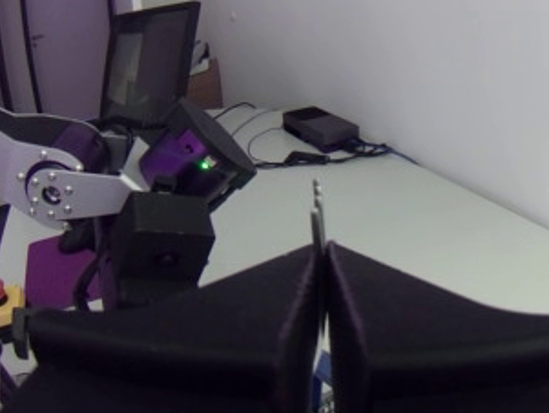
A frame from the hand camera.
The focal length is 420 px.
**Question:** Would you say pixel (x=424, y=269) or pixel (x=26, y=218) is farther from the camera?
**Answer:** Pixel (x=26, y=218).

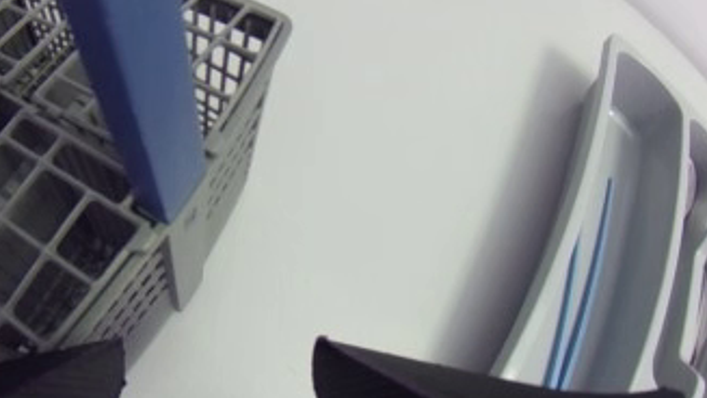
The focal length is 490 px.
**Question:** Would you say pixel (x=470, y=314) or pixel (x=102, y=126) is farther from the camera?
**Answer:** Pixel (x=470, y=314).

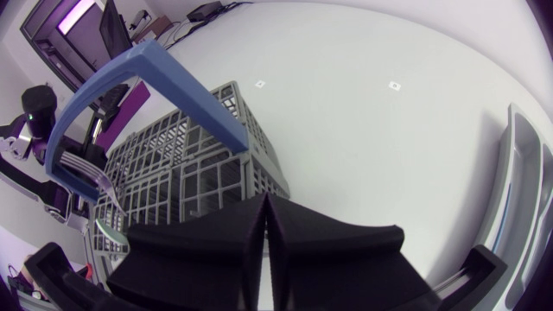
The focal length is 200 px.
**Question:** Would you say pixel (x=410, y=213) or pixel (x=359, y=47) is farther from the camera?
**Answer:** Pixel (x=359, y=47).

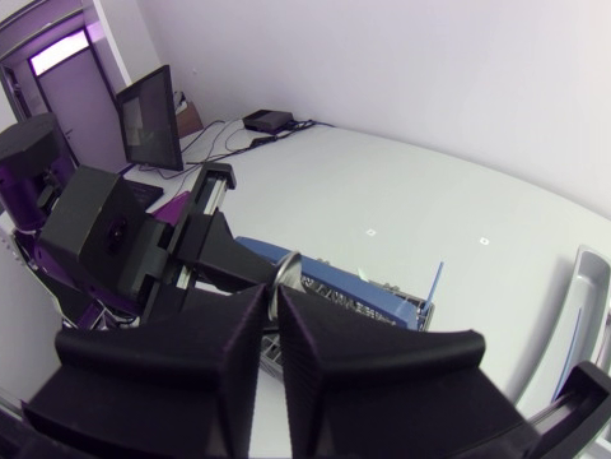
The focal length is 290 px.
**Question:** Would you say pixel (x=451, y=78) or pixel (x=134, y=14) is farther from the camera?
**Answer:** Pixel (x=134, y=14).

